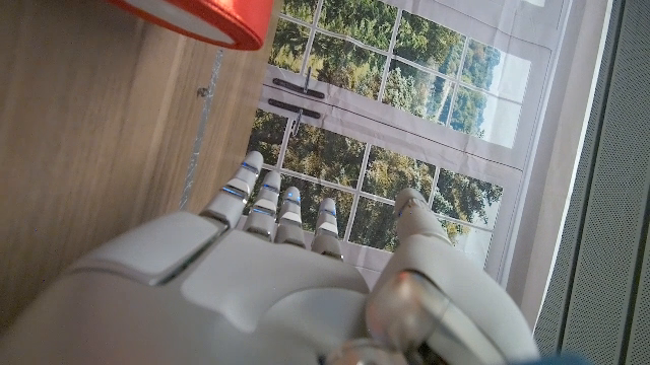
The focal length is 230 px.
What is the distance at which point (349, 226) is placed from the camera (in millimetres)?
559

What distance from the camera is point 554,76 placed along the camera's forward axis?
0.64 metres

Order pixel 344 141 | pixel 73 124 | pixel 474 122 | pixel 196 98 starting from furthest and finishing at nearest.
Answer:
1. pixel 474 122
2. pixel 344 141
3. pixel 196 98
4. pixel 73 124

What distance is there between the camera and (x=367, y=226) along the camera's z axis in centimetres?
56.6

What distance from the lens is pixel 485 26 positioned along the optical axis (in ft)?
2.01

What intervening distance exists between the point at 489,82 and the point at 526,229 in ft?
1.30

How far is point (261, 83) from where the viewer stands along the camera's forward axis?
514mm

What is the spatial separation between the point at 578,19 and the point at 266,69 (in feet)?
2.90

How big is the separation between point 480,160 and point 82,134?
2.414ft

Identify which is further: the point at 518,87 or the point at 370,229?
the point at 518,87

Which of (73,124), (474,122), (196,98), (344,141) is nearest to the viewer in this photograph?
(73,124)

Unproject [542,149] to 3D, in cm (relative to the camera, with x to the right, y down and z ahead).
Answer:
(60.8, -10.7, 64.2)

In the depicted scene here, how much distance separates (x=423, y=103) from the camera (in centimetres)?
58.7

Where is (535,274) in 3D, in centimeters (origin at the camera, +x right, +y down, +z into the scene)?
(58.4, 22.0, 63.8)

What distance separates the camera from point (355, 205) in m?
0.56

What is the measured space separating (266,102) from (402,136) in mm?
344

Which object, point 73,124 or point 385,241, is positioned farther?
point 385,241

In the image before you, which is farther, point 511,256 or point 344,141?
point 511,256

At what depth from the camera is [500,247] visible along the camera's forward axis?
628 mm

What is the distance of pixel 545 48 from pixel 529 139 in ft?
0.79

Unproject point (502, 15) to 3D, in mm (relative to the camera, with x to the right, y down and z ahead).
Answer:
(474, -442, 617)

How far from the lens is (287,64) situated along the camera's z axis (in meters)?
0.54

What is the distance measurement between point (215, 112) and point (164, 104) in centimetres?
11.5
